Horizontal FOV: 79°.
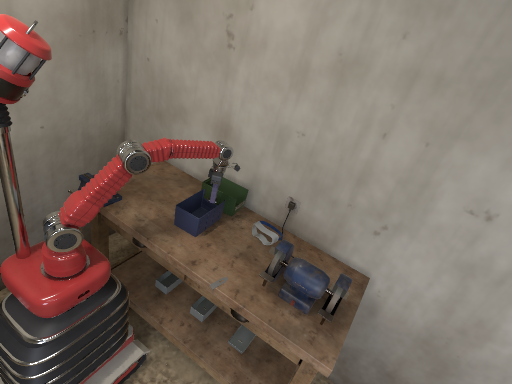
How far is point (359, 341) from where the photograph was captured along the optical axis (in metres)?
1.81

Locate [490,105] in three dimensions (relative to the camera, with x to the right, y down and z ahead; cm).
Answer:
(85.8, -31.6, 114.2)

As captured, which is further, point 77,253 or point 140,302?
point 140,302

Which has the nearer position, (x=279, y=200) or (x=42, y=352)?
(x=42, y=352)

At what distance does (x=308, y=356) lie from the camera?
1.18 metres

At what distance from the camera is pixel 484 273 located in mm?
1344

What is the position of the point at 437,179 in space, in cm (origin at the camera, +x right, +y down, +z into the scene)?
(76.5, -5.3, 131.5)

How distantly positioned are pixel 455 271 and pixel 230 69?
1461 millimetres

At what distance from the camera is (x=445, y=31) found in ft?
3.73

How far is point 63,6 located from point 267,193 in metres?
1.42

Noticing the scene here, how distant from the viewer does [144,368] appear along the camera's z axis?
6.001 ft

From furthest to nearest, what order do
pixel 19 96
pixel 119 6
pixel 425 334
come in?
pixel 119 6, pixel 425 334, pixel 19 96

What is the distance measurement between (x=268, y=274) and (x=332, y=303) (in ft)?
0.93

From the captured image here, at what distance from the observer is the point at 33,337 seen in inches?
47.09

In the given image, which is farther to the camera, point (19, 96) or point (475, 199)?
point (475, 199)

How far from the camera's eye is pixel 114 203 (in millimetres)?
1642

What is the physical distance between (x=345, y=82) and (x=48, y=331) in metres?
1.59

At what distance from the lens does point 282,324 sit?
1.26 metres

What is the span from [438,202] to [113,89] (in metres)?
1.98

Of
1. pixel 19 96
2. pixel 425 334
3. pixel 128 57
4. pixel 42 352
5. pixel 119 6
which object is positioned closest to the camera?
pixel 19 96

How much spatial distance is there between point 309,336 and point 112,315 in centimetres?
92.8

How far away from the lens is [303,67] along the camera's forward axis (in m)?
1.45

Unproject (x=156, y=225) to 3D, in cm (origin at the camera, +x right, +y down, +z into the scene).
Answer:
(-50.3, 16.9, 157.7)
